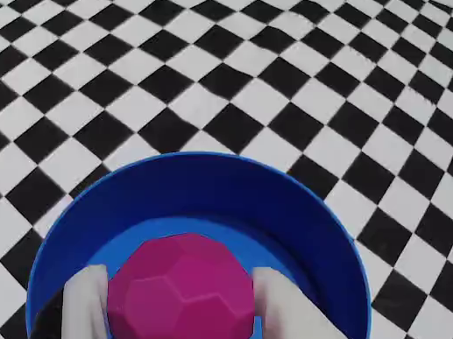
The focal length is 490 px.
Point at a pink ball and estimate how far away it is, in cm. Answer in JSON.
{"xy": [181, 298], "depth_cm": 10.4}
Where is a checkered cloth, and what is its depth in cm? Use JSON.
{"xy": [27, 95], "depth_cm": 21.1}
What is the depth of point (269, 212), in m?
0.169
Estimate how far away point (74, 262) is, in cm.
16.0
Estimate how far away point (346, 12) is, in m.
0.254
